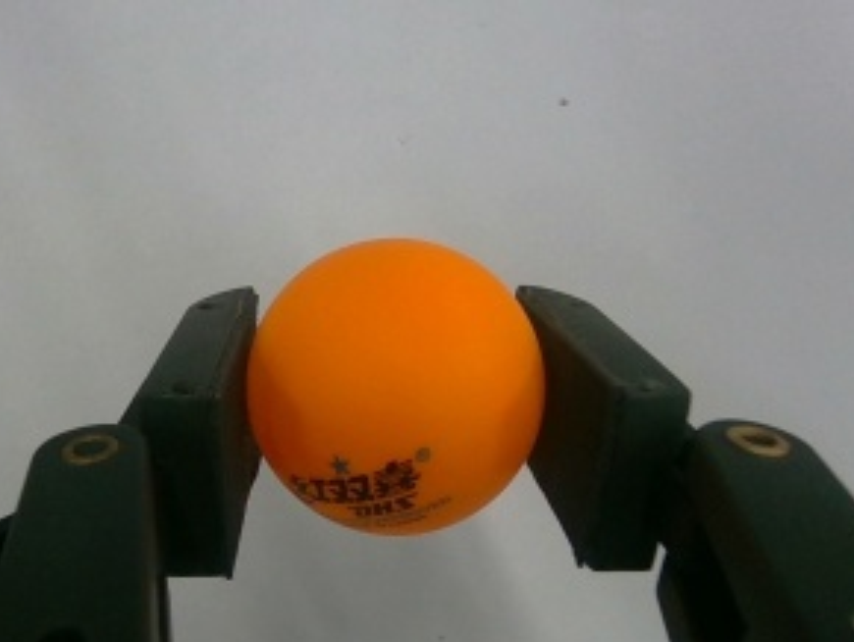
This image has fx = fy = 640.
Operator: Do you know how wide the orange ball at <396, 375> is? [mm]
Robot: roughly 42 mm
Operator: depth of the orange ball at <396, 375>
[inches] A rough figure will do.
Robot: It's roughly 3 in from the lens.
